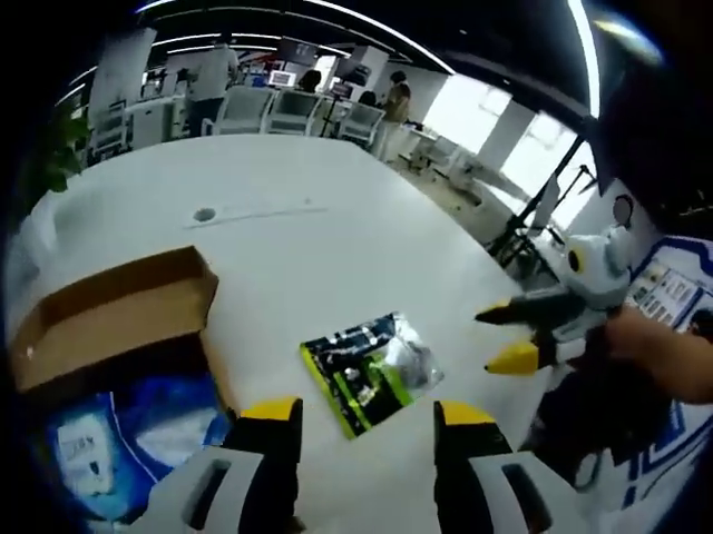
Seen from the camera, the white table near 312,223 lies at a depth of 0.42 meters.
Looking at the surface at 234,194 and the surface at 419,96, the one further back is the surface at 419,96.
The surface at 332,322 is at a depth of 0.30 meters.
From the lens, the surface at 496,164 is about 3.29 meters away.
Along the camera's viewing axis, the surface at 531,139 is 2.64 meters out.
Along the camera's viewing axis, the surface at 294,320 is 0.28 meters out.
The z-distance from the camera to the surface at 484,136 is 3.24 meters.
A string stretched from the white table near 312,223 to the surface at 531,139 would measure 4.40 meters.
